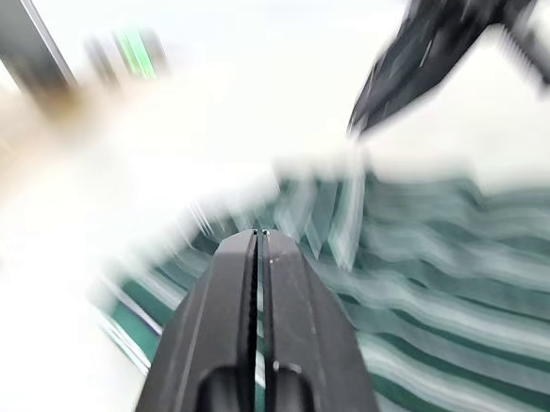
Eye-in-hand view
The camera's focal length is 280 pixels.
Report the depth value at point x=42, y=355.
approx. 20.1 centimetres
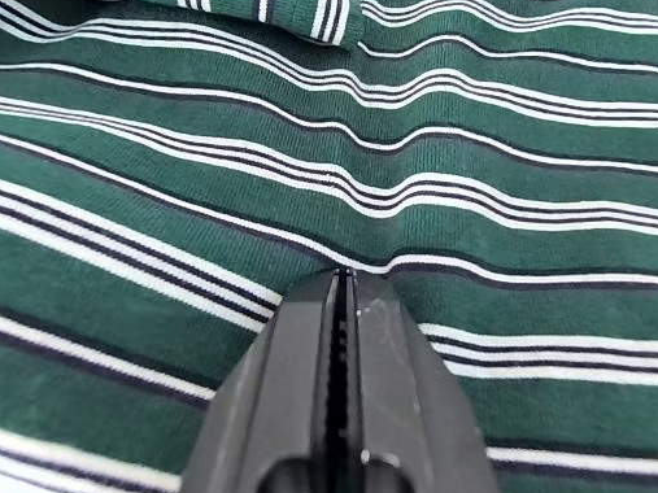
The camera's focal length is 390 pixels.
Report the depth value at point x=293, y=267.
approx. 9.7 centimetres
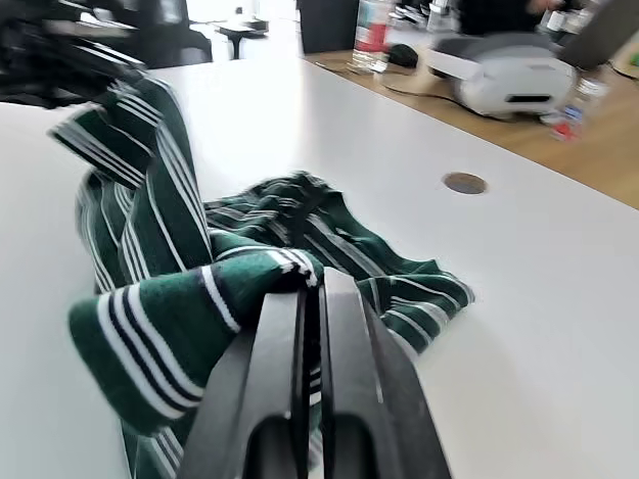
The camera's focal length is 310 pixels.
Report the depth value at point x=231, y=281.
approx. 8.0 centimetres
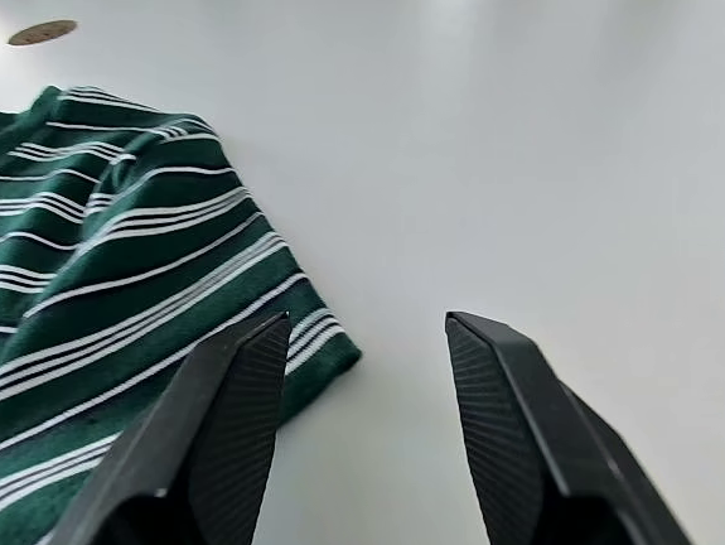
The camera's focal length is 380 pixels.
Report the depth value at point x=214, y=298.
approx. 13.2 centimetres
